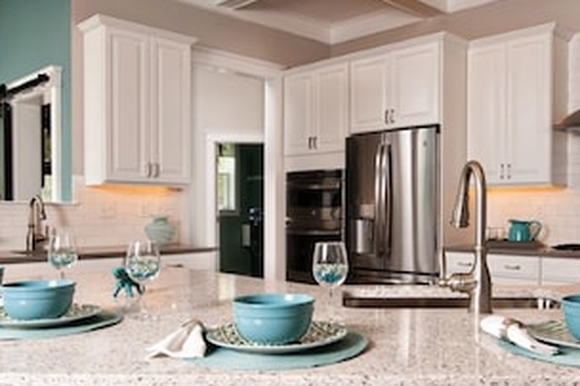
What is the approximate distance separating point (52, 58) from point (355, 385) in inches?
161

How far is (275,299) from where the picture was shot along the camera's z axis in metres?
1.22

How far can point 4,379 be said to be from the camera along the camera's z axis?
973 millimetres

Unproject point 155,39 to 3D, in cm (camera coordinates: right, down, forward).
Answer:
(-91, -105, 435)

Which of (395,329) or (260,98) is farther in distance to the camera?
(260,98)

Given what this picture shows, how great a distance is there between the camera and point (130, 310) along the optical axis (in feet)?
5.16

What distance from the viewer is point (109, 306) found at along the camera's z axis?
5.35 feet

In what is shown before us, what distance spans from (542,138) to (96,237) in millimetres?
3136

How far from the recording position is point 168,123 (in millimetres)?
4428

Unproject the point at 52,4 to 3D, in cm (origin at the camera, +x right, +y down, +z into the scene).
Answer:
(-160, -127, 437)

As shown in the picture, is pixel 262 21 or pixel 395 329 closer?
pixel 395 329

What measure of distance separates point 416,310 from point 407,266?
2.83m

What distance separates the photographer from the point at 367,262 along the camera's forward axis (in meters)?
4.57

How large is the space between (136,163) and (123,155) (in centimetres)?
10

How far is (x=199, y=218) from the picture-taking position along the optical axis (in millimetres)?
7136

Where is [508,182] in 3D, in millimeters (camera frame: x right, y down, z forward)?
(1537, -71, 4135)

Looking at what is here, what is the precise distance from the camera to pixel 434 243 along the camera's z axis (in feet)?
13.7

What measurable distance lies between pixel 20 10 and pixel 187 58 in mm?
1302

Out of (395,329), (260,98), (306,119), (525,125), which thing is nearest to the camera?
(395,329)

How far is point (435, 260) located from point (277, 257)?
1.67m

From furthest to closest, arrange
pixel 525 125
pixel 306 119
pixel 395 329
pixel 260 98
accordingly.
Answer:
pixel 260 98, pixel 306 119, pixel 525 125, pixel 395 329

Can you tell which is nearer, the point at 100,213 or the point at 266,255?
the point at 100,213

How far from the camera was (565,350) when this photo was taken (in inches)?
40.6
